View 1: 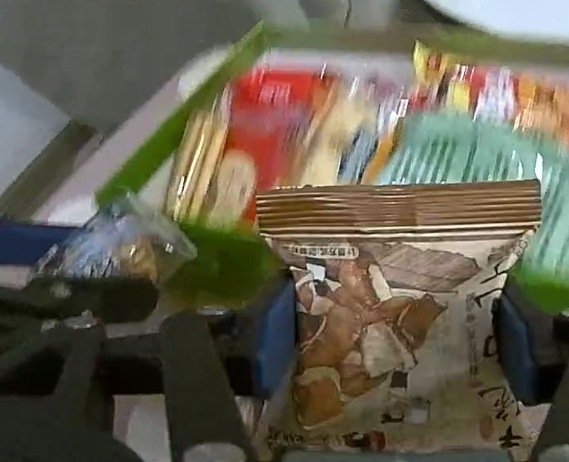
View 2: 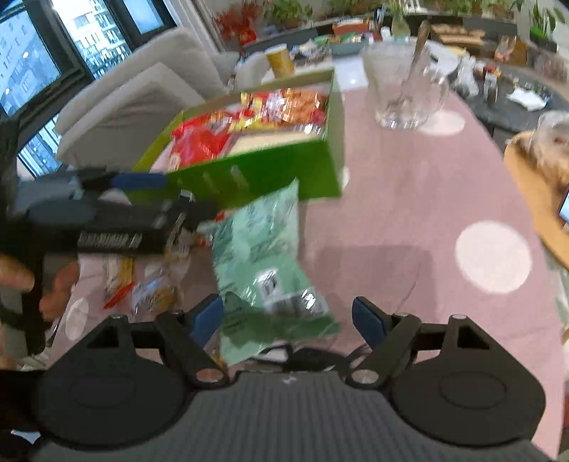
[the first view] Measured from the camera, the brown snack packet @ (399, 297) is 12.7cm away.
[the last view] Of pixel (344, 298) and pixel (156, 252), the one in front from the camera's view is pixel (156, 252).
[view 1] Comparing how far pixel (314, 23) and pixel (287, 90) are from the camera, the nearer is pixel (287, 90).
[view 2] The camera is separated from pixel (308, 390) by 5.2cm.
